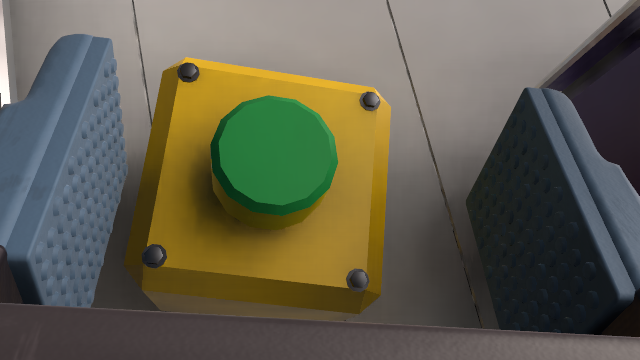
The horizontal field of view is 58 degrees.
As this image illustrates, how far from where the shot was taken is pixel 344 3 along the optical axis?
22.3cm

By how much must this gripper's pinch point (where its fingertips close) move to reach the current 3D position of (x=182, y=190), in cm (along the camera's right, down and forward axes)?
(-3.0, 1.3, 0.3)

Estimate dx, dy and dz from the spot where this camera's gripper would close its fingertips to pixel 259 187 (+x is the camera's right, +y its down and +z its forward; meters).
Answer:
(-0.011, 0.013, -0.009)

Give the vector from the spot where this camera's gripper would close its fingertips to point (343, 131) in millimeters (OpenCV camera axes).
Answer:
(7, -1, 14)

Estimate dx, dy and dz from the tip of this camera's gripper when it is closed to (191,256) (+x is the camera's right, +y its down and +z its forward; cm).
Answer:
(-2.7, 2.8, -0.1)

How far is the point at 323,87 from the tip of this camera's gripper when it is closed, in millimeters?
21

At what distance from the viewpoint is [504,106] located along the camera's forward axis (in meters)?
0.220

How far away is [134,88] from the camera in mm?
198

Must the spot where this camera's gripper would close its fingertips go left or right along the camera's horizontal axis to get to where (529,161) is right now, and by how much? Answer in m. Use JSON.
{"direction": "right", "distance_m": 0.044}

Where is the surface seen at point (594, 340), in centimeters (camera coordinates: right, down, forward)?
(3.4, 2.0, 7.3)

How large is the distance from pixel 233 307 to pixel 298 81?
0.060m

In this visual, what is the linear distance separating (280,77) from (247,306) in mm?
58

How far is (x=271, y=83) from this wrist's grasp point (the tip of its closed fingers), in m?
0.023

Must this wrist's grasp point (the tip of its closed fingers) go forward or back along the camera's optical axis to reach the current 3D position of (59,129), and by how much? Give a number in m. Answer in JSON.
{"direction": "back", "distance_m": 0.038}

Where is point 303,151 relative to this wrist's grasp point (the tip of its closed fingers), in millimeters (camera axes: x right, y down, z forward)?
(-2, 5, -5)

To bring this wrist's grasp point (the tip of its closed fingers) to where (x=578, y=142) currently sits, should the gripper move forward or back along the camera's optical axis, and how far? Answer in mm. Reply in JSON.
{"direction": "back", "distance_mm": 20}

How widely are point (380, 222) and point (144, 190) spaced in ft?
0.187

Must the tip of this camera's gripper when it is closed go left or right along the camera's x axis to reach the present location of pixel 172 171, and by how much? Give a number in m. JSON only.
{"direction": "left", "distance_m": 0.033}

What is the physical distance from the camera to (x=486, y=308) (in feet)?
0.638

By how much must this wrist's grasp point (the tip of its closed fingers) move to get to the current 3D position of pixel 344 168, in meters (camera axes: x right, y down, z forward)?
(0.007, 0.008, 0.011)
